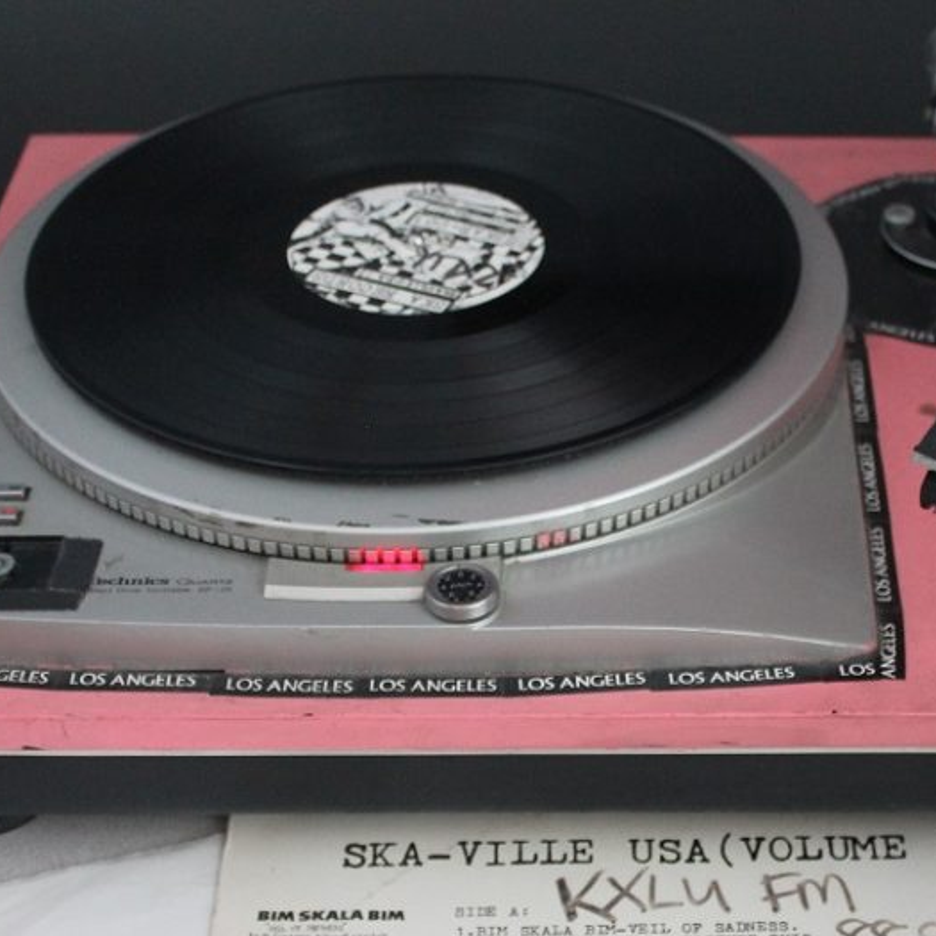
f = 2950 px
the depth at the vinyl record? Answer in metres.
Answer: Around 1.125m.
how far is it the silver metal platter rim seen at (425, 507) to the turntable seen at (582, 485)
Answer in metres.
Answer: They're about 0.056m apart.
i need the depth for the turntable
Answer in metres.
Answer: I'd say 1.039m.
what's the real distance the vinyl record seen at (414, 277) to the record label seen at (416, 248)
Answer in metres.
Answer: It comes to 0.018m.
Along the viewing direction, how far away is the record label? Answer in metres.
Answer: Roughly 1.138m from the viewpoint.
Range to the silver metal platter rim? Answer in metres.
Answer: I'd estimate 1.030m.
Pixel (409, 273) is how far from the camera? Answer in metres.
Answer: Around 1.126m.
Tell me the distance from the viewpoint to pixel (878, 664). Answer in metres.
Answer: It's roughly 1.033m from the lens.
